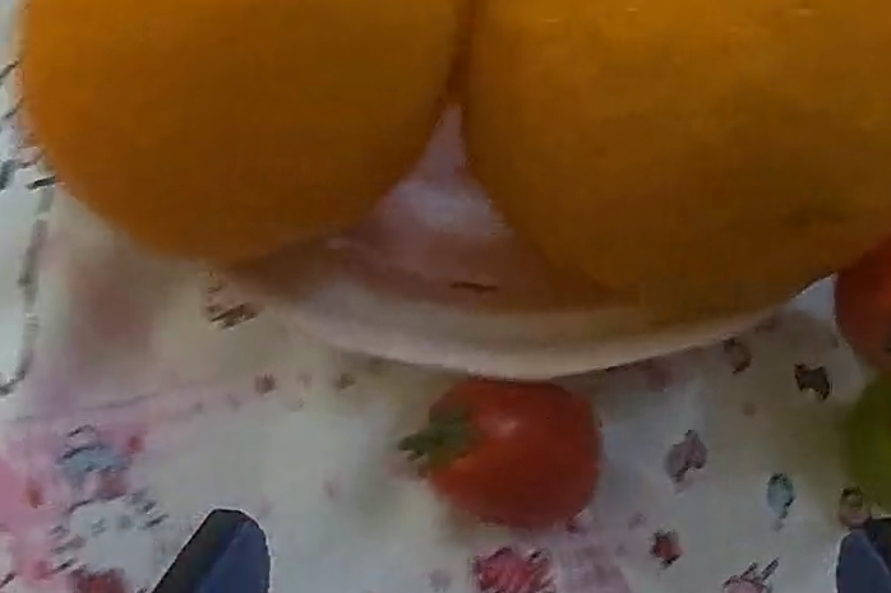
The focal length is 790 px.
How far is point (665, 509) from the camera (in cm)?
15.5
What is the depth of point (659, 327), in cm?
14.0
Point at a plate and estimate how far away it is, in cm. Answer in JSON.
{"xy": [469, 310], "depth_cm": 14.8}
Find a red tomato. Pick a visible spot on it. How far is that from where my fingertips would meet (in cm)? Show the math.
Where the fingertips would meet: at (548, 516), depth ~ 13.1 cm
Red tomato: at (513, 452), depth ~ 13.0 cm
Ahead = object depth - fingertip depth = 13.0 - 13.1 = -0.1 cm
Right of the fingertips ~ -0.6 cm
Down from the fingertips ~ -1.1 cm
Straight-line distance = sqrt(ahead**2 + right**2 + down**2) = sqrt((-0.1)**2 + (-0.6)**2 + (-1.1)**2) = 1.3 cm
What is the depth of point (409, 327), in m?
0.141
